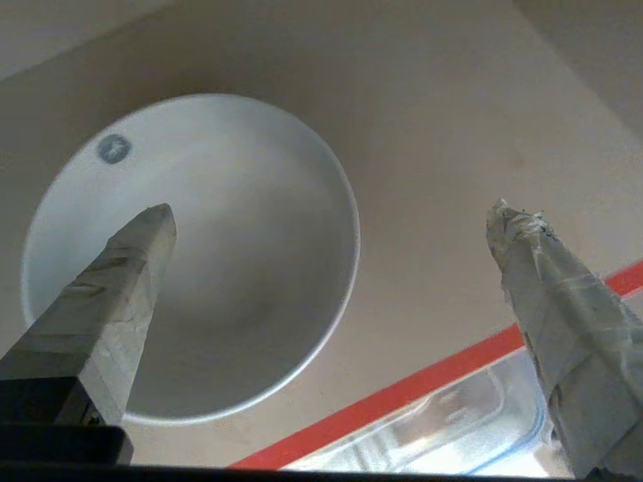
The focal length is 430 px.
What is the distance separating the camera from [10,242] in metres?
0.219

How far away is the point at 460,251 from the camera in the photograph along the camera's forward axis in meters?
0.196

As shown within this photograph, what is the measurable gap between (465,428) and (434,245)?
22.0 cm

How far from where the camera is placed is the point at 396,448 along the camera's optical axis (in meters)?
0.356

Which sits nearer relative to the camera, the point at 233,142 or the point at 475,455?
the point at 233,142

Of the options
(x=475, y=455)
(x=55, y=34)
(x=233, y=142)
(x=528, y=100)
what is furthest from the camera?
(x=475, y=455)

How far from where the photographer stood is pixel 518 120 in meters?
0.216

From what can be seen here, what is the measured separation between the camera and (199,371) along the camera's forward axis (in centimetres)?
16.1

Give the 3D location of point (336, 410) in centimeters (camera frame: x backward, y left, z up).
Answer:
(-18.0, -0.6, -7.0)

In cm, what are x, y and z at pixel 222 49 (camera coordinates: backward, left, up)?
(-25.2, 5.9, 11.3)

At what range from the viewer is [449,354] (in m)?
0.182

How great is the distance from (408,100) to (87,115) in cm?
18.2

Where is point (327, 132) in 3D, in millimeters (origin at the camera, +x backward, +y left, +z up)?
(-225, -3, 57)

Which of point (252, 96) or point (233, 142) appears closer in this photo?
point (233, 142)

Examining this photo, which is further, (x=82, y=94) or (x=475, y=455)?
(x=475, y=455)

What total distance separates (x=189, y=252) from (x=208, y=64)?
12.2 cm

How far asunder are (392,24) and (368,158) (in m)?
0.089

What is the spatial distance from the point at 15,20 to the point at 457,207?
27.3cm

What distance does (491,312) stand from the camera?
0.609 feet

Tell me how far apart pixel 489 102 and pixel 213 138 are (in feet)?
0.457

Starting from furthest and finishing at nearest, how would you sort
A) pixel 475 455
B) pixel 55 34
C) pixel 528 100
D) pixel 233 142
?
pixel 475 455, pixel 55 34, pixel 528 100, pixel 233 142

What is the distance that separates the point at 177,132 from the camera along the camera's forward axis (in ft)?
0.579

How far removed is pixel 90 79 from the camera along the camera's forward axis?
0.825ft
